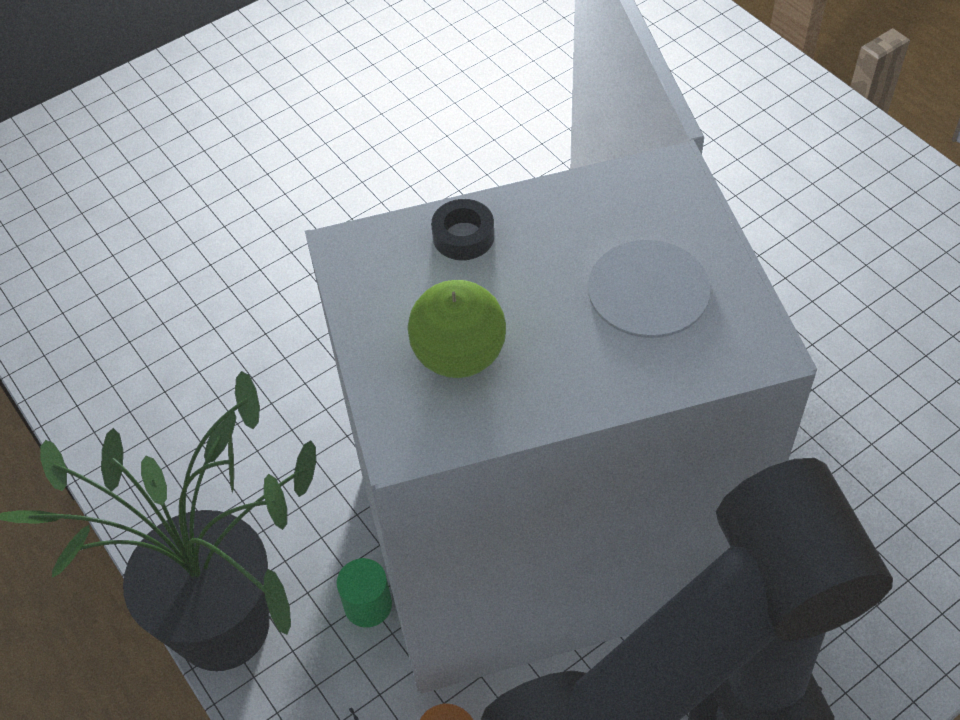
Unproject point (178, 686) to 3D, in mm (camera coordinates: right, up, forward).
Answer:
(-552, -597, 2264)

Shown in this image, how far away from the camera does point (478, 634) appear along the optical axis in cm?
120.4

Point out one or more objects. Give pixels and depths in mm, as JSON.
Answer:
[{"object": "coaster", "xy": [649, 288], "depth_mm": 1029}]

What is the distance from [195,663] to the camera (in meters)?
1.287

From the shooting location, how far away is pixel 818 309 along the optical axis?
1.552 metres

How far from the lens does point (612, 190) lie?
1099 millimetres

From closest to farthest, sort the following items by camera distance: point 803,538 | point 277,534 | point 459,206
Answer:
point 803,538
point 459,206
point 277,534

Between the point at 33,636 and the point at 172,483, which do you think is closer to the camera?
the point at 172,483

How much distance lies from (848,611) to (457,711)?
1.527 feet

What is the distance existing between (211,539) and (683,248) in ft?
1.839

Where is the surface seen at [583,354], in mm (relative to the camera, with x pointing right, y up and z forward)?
(83, 4, 998)

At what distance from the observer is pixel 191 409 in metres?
1.503

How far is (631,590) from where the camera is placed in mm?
1221

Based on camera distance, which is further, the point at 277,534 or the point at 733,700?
the point at 277,534

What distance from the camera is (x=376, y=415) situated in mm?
972

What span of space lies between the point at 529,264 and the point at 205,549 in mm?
462

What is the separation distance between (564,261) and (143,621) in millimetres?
545

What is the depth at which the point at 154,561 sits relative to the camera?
1242mm
